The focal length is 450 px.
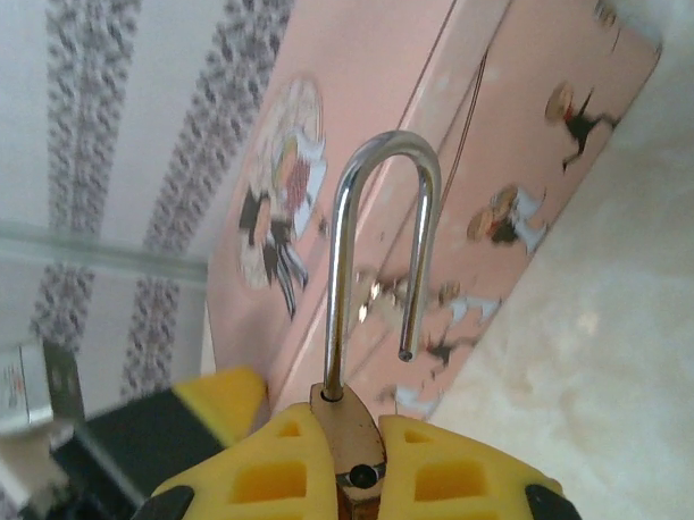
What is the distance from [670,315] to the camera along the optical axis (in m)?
0.14

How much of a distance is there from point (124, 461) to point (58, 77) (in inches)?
17.37

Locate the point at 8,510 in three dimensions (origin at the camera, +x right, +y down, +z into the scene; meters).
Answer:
(-0.424, 0.314, 0.546)

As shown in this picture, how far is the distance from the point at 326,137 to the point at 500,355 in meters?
0.12

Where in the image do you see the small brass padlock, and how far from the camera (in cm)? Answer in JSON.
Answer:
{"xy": [350, 444], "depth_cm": 7.6}

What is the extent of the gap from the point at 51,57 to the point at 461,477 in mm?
518

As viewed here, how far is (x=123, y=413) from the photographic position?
0.16 m

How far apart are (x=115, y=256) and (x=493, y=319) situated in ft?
2.26

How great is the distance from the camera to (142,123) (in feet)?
1.65

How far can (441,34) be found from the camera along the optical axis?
5.00 inches

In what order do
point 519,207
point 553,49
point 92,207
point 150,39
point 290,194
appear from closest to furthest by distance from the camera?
point 553,49 → point 519,207 → point 290,194 → point 150,39 → point 92,207

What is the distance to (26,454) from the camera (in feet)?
0.66

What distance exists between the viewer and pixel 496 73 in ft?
0.45

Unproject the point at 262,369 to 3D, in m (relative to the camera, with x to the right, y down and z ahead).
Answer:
(-0.039, 0.050, 0.203)

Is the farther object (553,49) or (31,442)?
(31,442)

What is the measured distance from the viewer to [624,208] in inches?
6.28

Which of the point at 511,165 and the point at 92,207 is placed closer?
the point at 511,165

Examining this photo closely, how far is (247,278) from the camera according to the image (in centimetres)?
25.0
